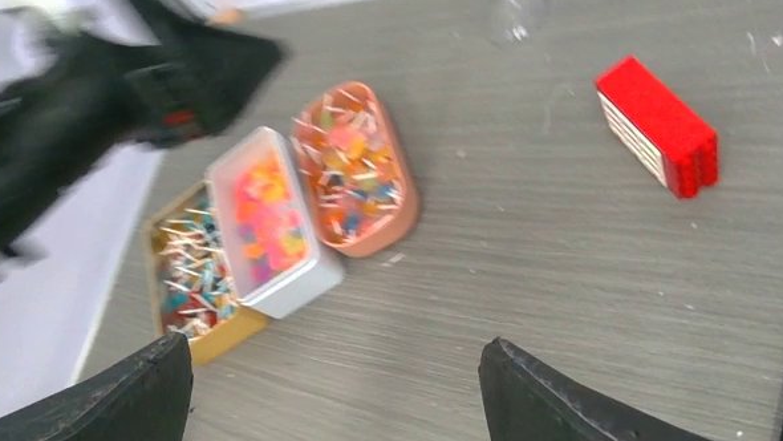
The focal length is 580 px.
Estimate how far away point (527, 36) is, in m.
0.57
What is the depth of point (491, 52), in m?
0.58
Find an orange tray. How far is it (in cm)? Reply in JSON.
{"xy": [351, 101], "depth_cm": 60.6}
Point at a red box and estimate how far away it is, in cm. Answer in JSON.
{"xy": [664, 132], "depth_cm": 40.2}
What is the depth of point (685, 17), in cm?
48.6
